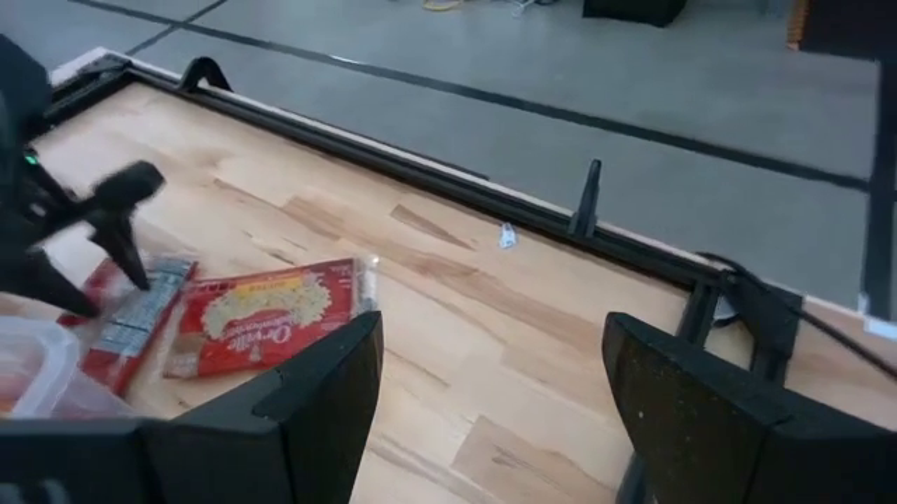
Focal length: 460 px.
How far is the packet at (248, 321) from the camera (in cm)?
41.2
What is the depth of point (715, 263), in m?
0.416
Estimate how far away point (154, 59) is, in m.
2.799
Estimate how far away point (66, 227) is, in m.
0.377
